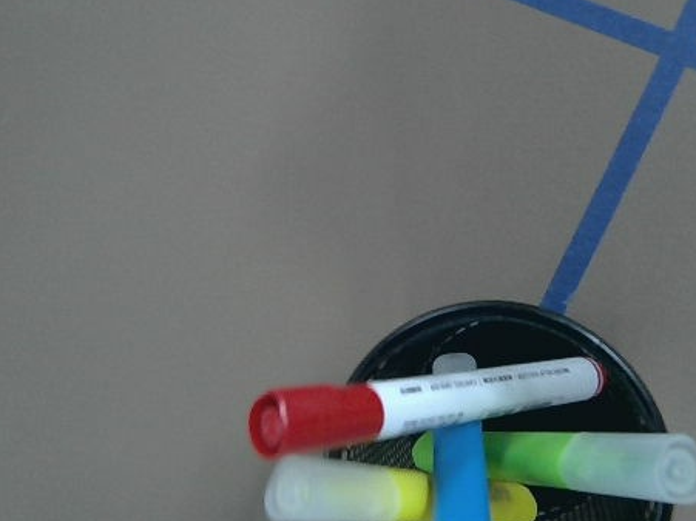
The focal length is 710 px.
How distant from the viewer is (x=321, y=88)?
0.299m

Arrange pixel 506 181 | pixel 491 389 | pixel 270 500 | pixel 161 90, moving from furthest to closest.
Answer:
pixel 161 90 > pixel 506 181 > pixel 491 389 > pixel 270 500

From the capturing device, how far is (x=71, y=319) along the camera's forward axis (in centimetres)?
32.6

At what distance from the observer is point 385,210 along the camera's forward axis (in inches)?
11.35

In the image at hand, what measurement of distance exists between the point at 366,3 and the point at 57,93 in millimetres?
146

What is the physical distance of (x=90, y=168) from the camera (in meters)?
0.327

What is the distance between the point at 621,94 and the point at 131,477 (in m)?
0.256

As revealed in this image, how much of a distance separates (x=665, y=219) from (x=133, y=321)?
22.3cm

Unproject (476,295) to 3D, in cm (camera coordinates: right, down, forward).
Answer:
(5.0, 1.4, 27.6)

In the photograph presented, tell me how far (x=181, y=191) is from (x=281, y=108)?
0.057 metres

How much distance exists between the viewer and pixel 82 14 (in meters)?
0.333

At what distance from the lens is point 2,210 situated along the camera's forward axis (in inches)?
13.33

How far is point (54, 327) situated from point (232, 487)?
0.355 feet

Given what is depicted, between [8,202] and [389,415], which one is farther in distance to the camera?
[8,202]

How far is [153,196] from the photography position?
31.8 cm

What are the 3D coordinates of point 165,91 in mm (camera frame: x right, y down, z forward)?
(-79, -73, 319)

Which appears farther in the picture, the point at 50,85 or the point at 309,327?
the point at 50,85

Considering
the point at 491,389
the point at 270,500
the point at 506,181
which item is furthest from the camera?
the point at 506,181

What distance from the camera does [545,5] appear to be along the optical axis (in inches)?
10.81

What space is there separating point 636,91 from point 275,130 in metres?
0.145

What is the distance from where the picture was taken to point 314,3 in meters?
0.302

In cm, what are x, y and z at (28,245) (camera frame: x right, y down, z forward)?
(-14.3, -0.6, 33.4)

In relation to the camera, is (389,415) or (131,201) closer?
(389,415)
